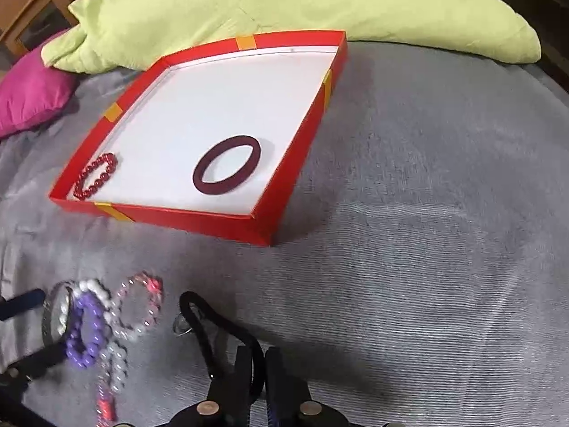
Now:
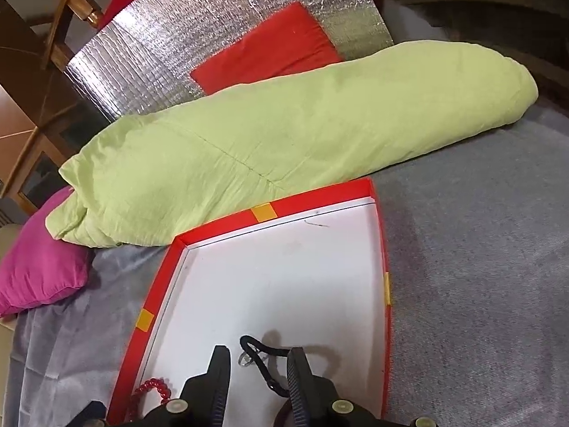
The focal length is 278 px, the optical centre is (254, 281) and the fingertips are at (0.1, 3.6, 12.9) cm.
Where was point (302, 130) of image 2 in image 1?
out of view
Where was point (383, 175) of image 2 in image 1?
[360, 44]
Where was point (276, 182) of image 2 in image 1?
[265, 28]
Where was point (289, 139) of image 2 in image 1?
out of view
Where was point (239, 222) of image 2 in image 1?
[222, 48]
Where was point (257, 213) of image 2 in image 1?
[240, 42]
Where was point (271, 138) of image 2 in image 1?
out of view
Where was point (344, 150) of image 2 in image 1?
[331, 16]
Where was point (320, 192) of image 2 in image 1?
[299, 33]
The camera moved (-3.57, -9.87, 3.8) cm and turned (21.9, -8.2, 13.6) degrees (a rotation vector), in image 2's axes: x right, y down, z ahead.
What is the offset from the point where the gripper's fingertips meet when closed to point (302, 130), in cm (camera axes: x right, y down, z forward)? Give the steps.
In image 1: out of view, so can't triangulate
Estimated depth ≈ 28.5 cm
Right of the camera ≈ 5.5 cm
Down from the camera ≈ -17.5 cm
From the fingertips = (right, down, depth) - fingertips = (5.5, -17.5, 28.5) - (0.1, 3.6, 12.9) = (5.4, -21.1, 15.6) cm
Would closing now pinch that exact spot? no
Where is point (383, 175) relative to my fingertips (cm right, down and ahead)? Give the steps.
In image 1: (360, 44)
Lens distortion: too large to triangulate
Estimated depth ≈ 27.5 cm
Right of the camera ≈ 14.6 cm
Down from the camera ≈ -12.0 cm
From the fingertips = (right, down, depth) - fingertips = (14.6, -12.0, 27.5) - (0.1, 3.6, 12.9) = (14.5, -15.6, 14.6) cm
Would closing now pinch that exact spot? no
